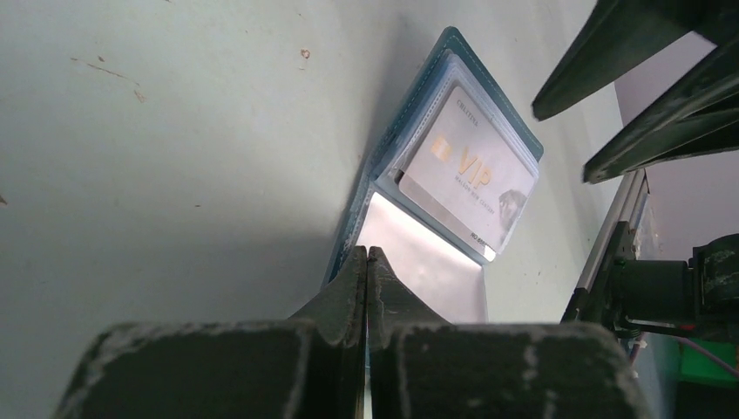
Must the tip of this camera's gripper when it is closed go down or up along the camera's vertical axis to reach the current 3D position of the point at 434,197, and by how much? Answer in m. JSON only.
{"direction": "up", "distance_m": 0.024}

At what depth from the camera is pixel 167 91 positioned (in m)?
0.111

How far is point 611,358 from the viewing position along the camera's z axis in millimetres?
31

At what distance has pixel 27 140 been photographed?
0.088 m

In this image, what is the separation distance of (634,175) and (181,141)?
64.4 centimetres

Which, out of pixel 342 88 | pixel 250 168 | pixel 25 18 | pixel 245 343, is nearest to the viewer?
pixel 245 343

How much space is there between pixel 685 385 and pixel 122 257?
0.846 metres

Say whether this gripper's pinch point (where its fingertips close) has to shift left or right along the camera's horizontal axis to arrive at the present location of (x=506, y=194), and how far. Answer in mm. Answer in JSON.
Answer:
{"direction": "right", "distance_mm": 74}

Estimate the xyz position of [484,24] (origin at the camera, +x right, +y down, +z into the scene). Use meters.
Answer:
(0.079, -0.130, 0.260)

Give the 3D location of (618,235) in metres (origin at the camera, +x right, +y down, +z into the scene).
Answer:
(0.290, 0.028, 0.436)

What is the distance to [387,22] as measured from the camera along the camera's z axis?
0.608 feet

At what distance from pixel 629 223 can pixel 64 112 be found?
0.602 meters

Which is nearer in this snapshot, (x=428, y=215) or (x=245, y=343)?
(x=245, y=343)

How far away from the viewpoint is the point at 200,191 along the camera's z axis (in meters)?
0.115

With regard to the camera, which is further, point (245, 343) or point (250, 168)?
point (250, 168)

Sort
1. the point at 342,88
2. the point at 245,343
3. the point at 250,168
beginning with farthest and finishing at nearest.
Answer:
1. the point at 342,88
2. the point at 250,168
3. the point at 245,343

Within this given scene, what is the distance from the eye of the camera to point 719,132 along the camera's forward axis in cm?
14.7

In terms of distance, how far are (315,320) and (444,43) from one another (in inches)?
5.58

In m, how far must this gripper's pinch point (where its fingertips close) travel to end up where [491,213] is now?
0.081

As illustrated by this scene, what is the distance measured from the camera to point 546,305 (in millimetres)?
294

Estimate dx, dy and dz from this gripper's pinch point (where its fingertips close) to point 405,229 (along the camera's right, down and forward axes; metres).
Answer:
(0.017, -0.009, 0.024)

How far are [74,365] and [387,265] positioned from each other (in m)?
0.086

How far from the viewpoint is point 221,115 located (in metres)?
0.122

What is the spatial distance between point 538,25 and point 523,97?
0.299 ft

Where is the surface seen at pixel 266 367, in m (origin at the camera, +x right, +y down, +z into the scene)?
(-0.009, 0.013, 0.031)

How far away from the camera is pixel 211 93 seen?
0.395 feet
